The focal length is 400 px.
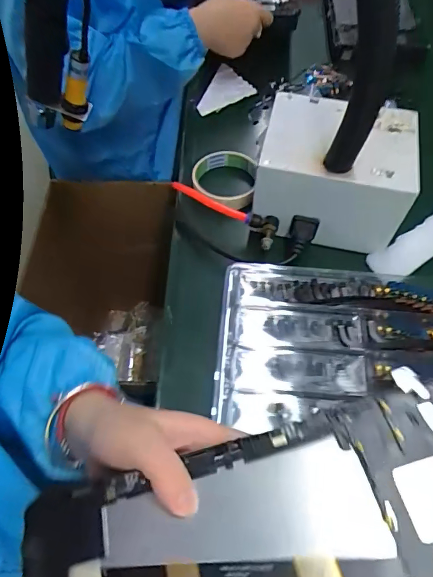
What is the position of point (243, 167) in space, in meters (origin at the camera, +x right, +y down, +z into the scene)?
(0.037, -0.162, 0.536)

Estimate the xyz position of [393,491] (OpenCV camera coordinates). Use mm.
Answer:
(87, 99, 195)

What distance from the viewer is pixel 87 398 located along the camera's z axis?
0.270 meters

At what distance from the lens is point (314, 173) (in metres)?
0.392

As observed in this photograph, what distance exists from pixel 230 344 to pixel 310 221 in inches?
6.58

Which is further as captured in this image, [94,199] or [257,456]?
[94,199]

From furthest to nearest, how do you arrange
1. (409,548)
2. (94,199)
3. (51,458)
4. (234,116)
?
(94,199) > (234,116) > (51,458) > (409,548)

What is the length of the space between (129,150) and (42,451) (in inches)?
24.36

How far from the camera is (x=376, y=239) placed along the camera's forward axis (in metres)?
0.440

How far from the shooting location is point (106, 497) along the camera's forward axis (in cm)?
21.5

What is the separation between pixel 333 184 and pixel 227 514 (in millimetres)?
308

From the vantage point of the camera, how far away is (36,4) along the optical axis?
28.8cm

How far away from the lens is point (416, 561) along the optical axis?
17.8cm

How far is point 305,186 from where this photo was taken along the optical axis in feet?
1.327

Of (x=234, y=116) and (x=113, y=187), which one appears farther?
(x=113, y=187)

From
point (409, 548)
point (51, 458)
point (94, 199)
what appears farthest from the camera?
point (94, 199)

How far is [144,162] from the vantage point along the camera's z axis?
77.5 centimetres

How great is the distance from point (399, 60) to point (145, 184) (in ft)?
1.630

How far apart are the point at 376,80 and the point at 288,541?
74.0 centimetres

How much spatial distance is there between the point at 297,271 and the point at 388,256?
0.118 metres

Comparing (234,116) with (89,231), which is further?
(89,231)

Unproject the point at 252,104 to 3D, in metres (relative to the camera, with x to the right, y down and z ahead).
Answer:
(0.055, -0.280, 0.608)

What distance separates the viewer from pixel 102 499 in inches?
8.46
